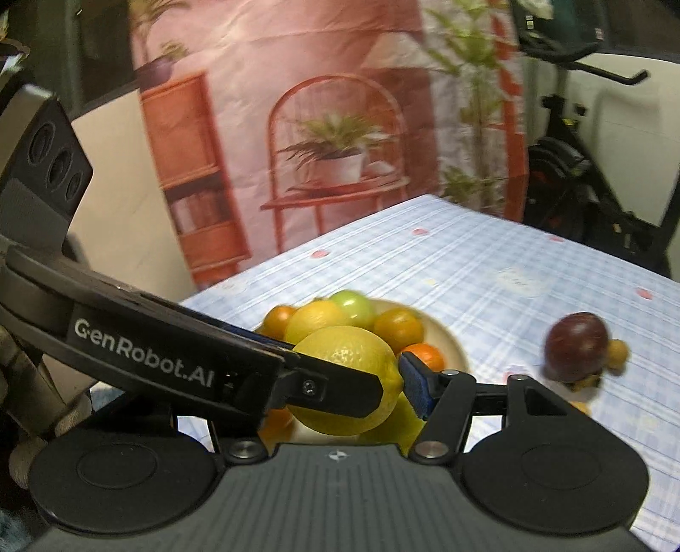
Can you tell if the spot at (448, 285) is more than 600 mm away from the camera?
No
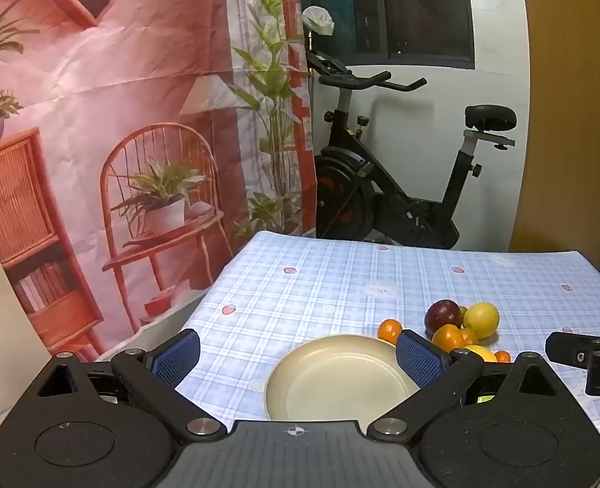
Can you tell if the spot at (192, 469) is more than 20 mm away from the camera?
Yes
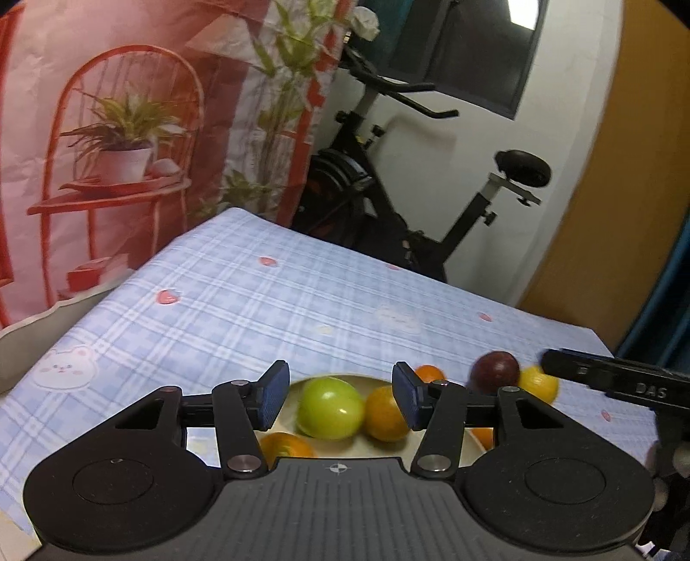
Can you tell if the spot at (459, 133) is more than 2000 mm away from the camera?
No
